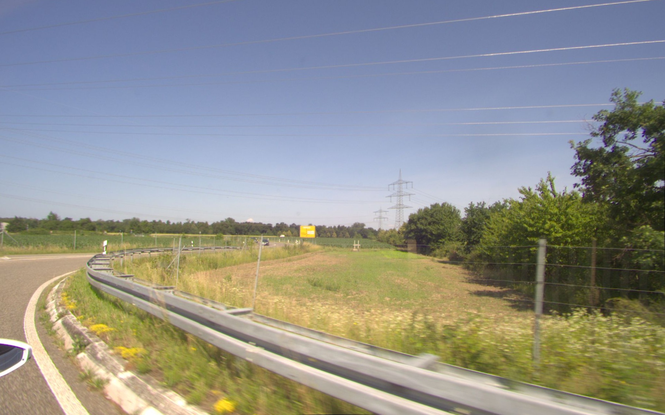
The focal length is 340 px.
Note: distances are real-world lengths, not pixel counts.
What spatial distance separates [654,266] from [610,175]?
4.25 metres

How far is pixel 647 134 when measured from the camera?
32.2 ft

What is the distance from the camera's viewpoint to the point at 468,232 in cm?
3909

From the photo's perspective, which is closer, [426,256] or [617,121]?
[617,121]

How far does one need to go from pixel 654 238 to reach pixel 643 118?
3.86 metres

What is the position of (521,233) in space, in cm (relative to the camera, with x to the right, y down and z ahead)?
(1042, 103, 1875)

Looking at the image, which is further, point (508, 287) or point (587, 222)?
point (508, 287)

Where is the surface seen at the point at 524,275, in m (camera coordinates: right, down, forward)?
(12.11, 3.72, 21.43)

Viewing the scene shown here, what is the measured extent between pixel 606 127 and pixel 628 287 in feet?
16.6

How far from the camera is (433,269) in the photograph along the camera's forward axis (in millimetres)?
30344

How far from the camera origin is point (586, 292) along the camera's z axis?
444 inches

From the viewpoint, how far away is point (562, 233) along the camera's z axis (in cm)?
1625

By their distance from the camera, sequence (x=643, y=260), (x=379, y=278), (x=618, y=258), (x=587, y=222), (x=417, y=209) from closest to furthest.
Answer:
(x=643, y=260) < (x=618, y=258) < (x=587, y=222) < (x=379, y=278) < (x=417, y=209)

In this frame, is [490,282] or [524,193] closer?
[490,282]

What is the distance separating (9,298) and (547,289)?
19327 millimetres

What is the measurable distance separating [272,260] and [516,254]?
24127mm

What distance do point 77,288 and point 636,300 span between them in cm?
1550

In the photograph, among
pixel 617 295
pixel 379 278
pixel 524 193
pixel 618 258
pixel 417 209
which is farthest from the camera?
pixel 417 209

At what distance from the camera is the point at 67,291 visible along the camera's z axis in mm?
7379

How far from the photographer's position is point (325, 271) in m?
25.6

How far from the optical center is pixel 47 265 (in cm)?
1520

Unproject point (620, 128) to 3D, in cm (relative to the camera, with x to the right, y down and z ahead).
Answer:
(952, -272, 1124)

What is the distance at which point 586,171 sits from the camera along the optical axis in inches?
468
